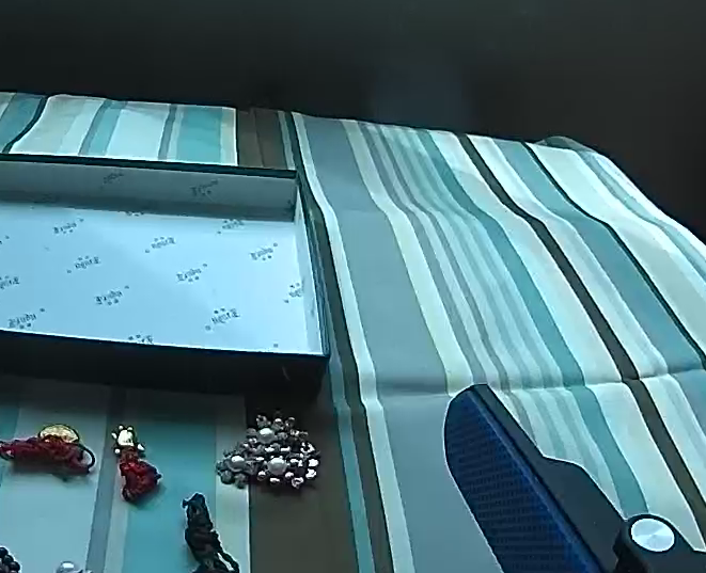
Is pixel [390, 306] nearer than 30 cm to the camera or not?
No.
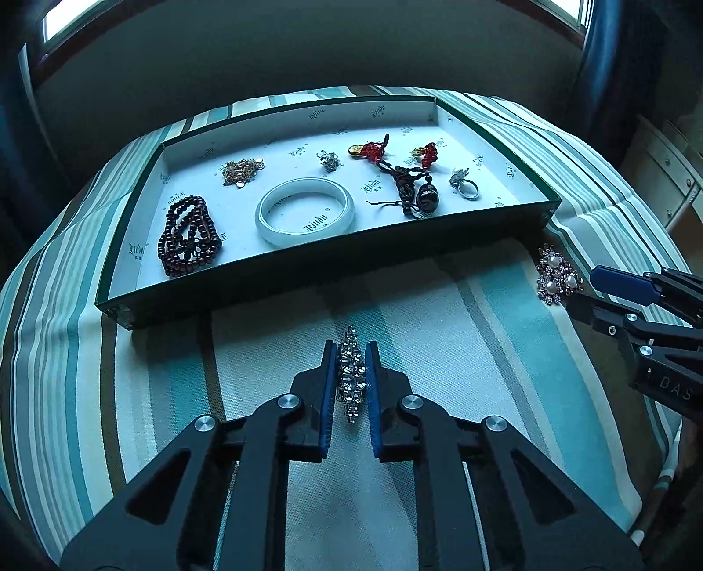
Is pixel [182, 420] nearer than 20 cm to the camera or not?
Yes.
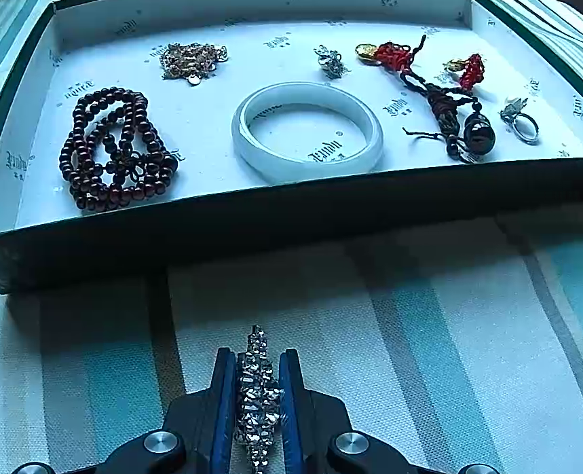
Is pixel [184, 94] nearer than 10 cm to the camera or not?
No.
